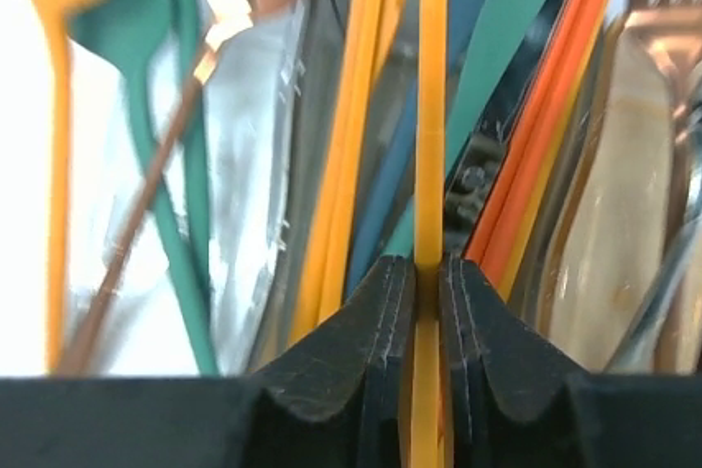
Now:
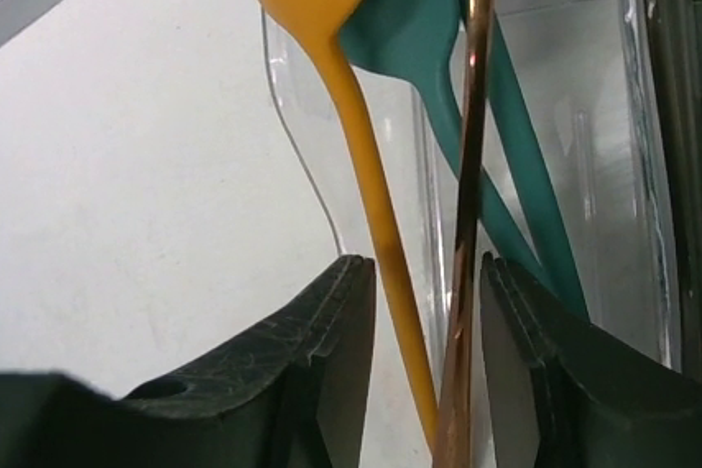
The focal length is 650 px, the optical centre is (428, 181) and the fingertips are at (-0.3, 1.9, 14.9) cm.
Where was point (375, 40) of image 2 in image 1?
[95, 22]
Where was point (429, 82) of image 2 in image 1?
[133, 73]
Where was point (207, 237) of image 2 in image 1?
out of view
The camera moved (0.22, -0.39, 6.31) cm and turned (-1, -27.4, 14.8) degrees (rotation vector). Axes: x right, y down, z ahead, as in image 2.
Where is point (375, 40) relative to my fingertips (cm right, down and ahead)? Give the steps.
In image 1: (95, 22)
Lens distortion: small
With the camera's turn undone = (95, 22) rotated by (1, 27.4, -14.8) degrees = (401, 72)
Shift in y = 72 - 40 = 32 px
Pixels from centre = 72 - 181 = -109 px
Depth = (focal length × move down - pixels from centre × move ahead) / shift = (650 × (-0.39) - (-109) × 6.31) / 32 = (-253.5 - (-687.79)) / 32 = 434.29 / 32 = 13.6 cm
Right of the camera = (x - centre x) × depth / focal length = (375 - 428) × 13.6 / 650 = -1.1 cm
Down from the camera = (y - centre y) × depth / focal length = (40 - 181) × 13.6 / 650 = -3.0 cm
From the fingertips = (right, down, depth) - fingertips = (-1.1, -3.0, 13.6) - (-0.3, 1.9, 14.9) = (-0.8, -4.9, -1.3) cm
Between the fingers? no
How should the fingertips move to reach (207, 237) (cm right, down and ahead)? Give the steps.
In image 1: out of view, so can't triangulate
Depth ≈ 23.2 cm
Right of the camera = (x - centre x) × depth / focal length = (207 - 428) × 23.2 / 650 = -7.9 cm
Down from the camera = (y - centre y) × depth / focal length = (237 - 181) × 23.2 / 650 = 2.0 cm
From the fingertips = (right, down, depth) - fingertips = (-7.9, 2.0, 23.2) - (-0.3, 1.9, 14.9) = (-7.6, 0.1, 8.3) cm
Between the fingers? no
